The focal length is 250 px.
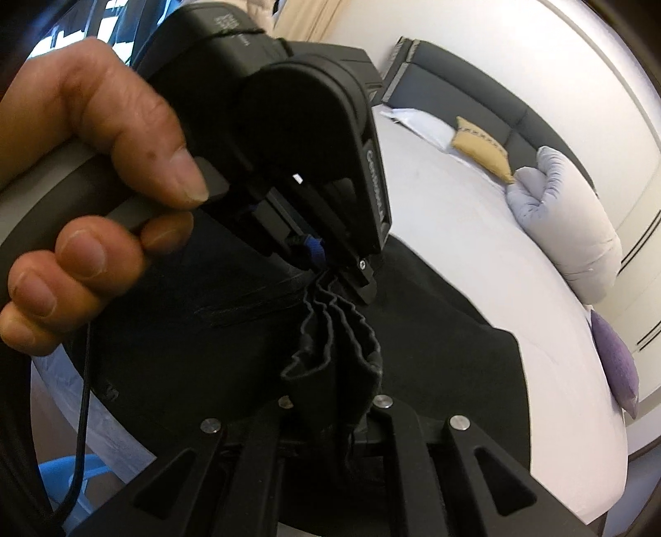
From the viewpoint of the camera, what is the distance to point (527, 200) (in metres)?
0.852

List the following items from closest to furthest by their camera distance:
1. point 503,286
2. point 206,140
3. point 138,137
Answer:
1. point 138,137
2. point 206,140
3. point 503,286

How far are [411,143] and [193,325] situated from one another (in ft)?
3.296

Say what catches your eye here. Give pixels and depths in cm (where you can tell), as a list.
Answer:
- large pale pillow (566,231)
- yellow cushion (481,147): 110.1 cm
- purple cushion (615,359)
- dark headboard (467,95): 121.6 cm

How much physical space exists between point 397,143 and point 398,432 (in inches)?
34.30

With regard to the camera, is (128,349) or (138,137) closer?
(138,137)

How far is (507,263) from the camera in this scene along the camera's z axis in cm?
45.5

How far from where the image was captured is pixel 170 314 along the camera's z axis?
0.466 ft

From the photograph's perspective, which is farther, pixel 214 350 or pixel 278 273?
pixel 278 273

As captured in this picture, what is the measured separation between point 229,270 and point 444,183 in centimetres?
66.4

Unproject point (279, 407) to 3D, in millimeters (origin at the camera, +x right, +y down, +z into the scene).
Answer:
(-18, 41, 78)

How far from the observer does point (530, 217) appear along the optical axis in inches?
30.32

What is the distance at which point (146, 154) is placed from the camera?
0.050 m

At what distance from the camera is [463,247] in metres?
0.397

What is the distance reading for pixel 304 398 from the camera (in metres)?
0.068

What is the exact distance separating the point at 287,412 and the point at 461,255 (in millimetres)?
387

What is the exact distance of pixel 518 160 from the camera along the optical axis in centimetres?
134.1

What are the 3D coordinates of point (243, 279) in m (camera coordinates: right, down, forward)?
(-0.062, -0.005, 0.173)
